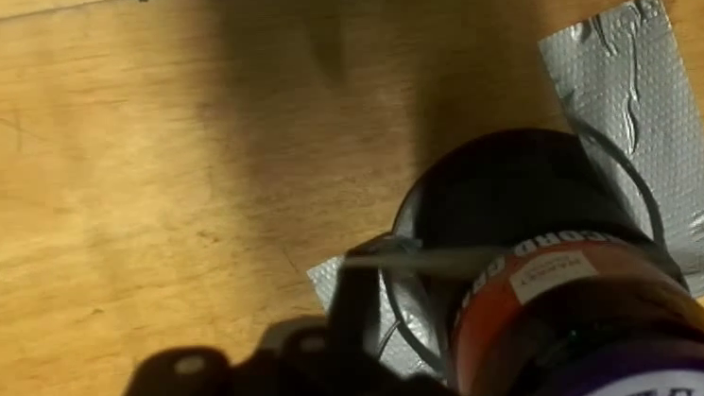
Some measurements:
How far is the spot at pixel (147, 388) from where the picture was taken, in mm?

The spot at pixel (147, 388) has a depth from the camera of 107 mm.

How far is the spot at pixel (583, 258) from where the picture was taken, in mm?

The spot at pixel (583, 258) has a depth from the camera of 179 mm.

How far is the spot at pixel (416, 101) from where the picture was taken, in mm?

The spot at pixel (416, 101) has a depth from the camera of 255 mm.

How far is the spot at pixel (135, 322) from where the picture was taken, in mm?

The spot at pixel (135, 322) has a depth from the camera of 285 mm.

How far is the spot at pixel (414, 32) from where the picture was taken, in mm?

The spot at pixel (414, 32) has a depth from the camera of 247 mm.

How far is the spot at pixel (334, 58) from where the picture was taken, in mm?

The spot at pixel (334, 58) has a depth from the camera of 251 mm.

